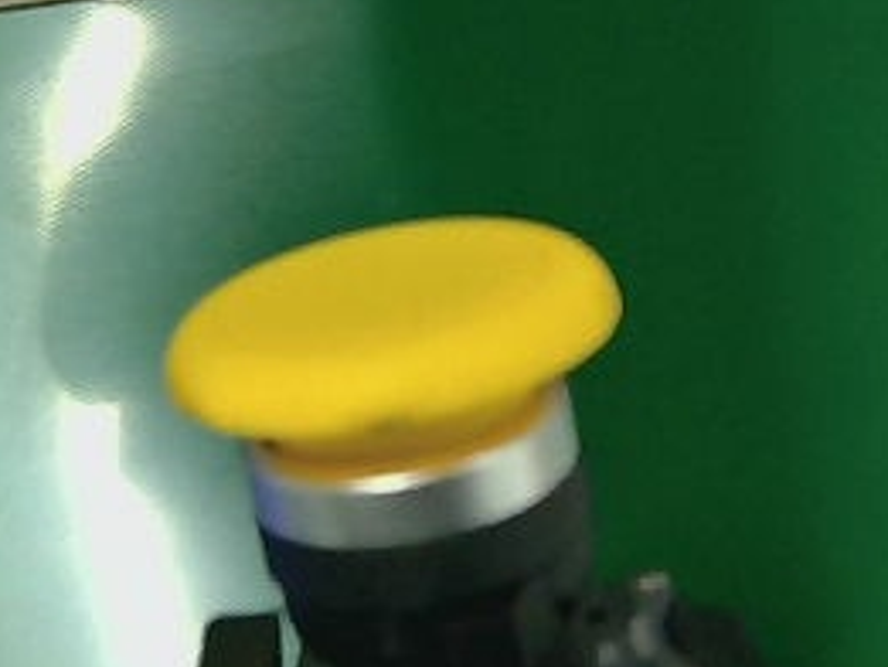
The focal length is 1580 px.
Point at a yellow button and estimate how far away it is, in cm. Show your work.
Pixel: (406, 345)
Edge pixels: (173, 384), (616, 310)
Apparent size = √((616 − 173)² + (384 − 310)²) = 449 px
Real size ≈ 4.1 cm
Distance from the camera = focal length × real size ÷ apparent size = 1580 × 4.1 ÷ 449 = 14.4 cm
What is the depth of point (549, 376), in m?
0.140
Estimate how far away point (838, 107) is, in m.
0.266
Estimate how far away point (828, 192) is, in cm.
26.8
